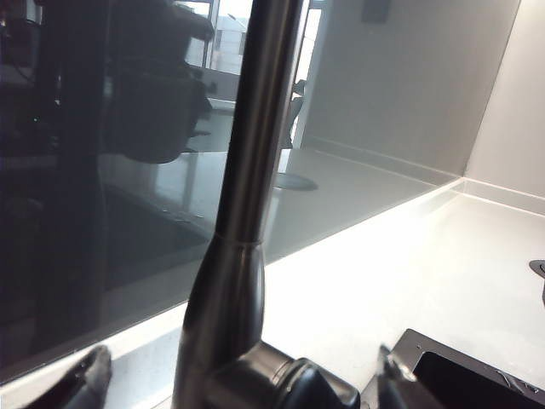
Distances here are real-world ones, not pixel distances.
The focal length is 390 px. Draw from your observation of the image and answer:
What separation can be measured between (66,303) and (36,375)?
3.7 cm

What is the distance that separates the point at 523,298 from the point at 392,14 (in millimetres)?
428

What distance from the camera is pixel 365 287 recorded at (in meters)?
0.497

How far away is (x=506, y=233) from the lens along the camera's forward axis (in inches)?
35.17

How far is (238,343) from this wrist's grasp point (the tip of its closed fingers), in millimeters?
92

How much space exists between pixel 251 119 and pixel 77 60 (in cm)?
8.7

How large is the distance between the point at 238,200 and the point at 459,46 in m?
0.720

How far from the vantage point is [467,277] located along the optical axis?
23.63 inches

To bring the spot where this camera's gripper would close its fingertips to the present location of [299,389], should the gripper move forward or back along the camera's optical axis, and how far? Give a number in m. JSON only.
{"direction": "forward", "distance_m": 0.070}

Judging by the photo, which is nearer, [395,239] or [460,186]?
[395,239]

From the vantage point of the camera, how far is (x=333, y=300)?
1.468 feet

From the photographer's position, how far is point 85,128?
0.189 metres

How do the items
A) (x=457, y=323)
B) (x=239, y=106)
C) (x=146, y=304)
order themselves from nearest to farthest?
1. (x=239, y=106)
2. (x=146, y=304)
3. (x=457, y=323)

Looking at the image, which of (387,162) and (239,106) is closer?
(239,106)

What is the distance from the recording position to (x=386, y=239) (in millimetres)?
666

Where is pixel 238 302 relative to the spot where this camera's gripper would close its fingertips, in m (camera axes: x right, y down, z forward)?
(-0.010, 0.007, 0.084)

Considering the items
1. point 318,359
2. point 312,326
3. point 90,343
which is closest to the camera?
point 90,343

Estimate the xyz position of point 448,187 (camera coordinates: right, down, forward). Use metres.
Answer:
(0.456, -0.050, 1.051)

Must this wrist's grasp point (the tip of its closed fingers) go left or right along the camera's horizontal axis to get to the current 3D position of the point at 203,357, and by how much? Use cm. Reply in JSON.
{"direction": "left", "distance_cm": 2.7}

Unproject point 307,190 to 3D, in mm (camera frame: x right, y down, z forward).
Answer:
(30, -17, 420)

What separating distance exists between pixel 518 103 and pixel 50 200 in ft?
4.117

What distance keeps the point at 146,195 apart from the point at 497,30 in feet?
3.416

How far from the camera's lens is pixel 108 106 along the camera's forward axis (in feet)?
0.643

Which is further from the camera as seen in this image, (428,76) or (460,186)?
(460,186)

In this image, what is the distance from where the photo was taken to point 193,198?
0.878 feet

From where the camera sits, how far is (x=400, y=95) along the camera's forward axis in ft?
1.847

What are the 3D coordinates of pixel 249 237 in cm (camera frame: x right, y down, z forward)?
(-1.4, 1.5, 17.7)
